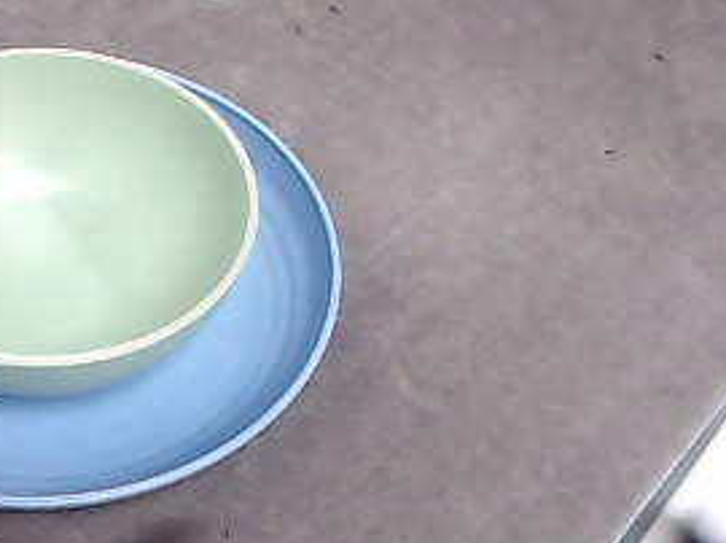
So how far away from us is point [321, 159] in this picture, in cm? ~52.0 cm.
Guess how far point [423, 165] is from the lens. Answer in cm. ~52.9 cm.
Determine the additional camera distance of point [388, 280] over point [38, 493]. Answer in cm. ~8.5 cm.
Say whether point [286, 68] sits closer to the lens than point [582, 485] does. No.
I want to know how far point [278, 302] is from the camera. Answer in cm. ~45.9 cm.
